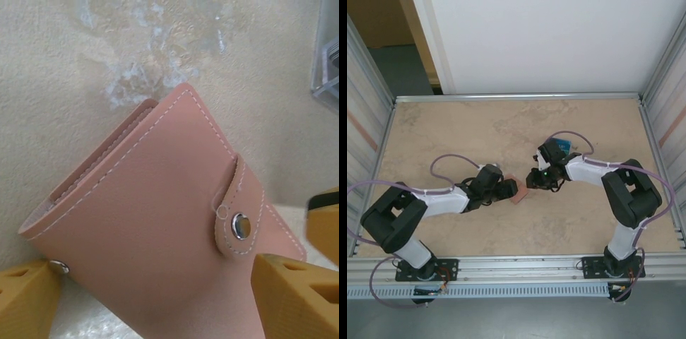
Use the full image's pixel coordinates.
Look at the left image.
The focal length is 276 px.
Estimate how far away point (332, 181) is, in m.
0.184
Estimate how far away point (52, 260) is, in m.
0.079
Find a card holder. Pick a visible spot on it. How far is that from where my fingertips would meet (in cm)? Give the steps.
Where the fingertips would meet: pixel (152, 268), depth ≈ 9.4 cm
Card holder: pixel (161, 212), depth ≈ 8.9 cm
Ahead = object depth - fingertip depth = 8.9 - 9.4 = -0.5 cm
Right of the fingertips ≈ 0.3 cm
Down from the fingertips ≈ -2.0 cm
Distance = √(ahead² + right² + down²) = √((-0.5)² + 0.3² + (-2.0)²) = 2.1 cm
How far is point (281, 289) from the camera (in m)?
0.074
